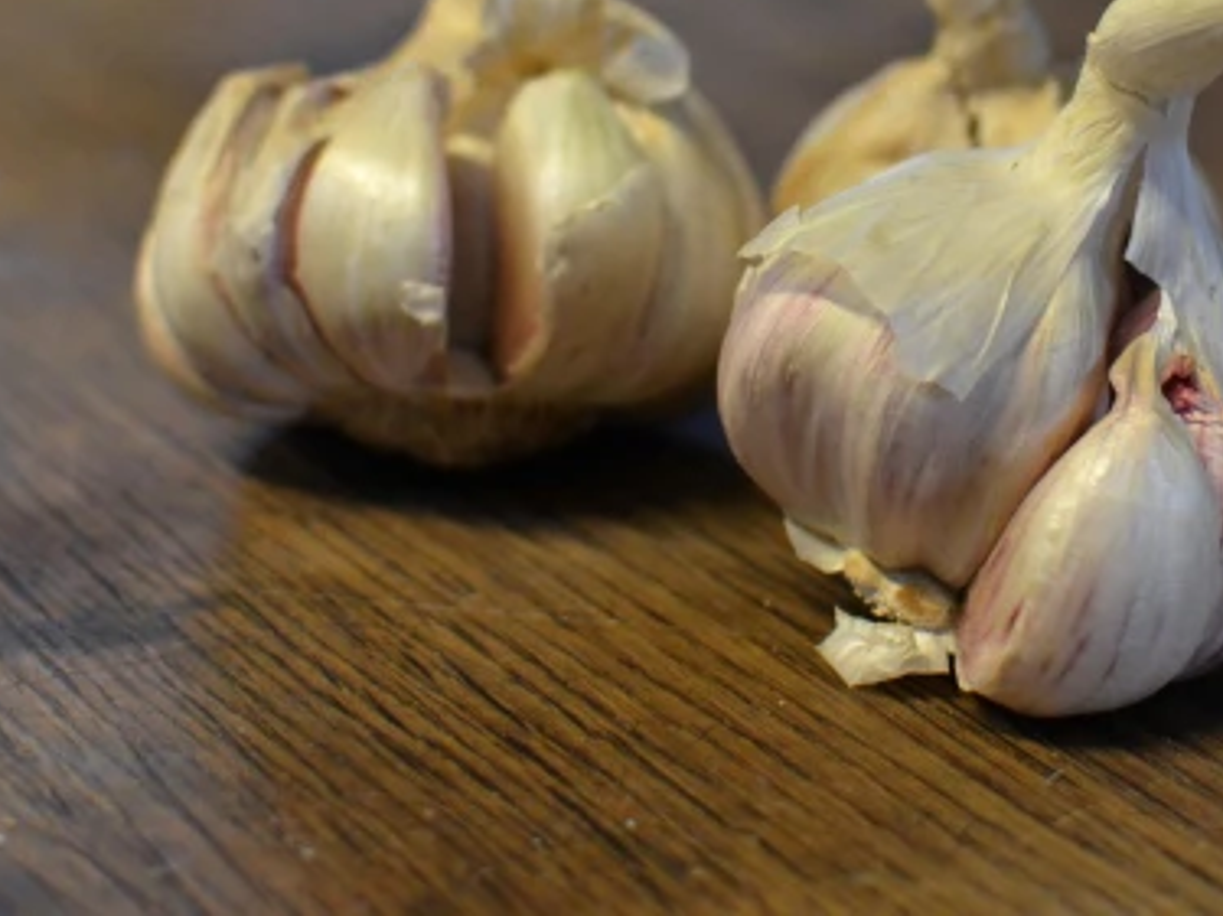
Work out how far the sprouting garlic bulb near (1022, 418) is from the camera's viewpoint.
Answer:
39.1 centimetres.
Tell me the distance from the viewpoint to the garlic clove near (1133, 546).
Answer:
38.5 centimetres.
How far does the camera sit from the spot at (370, 272)?
Answer:
41.9 centimetres.
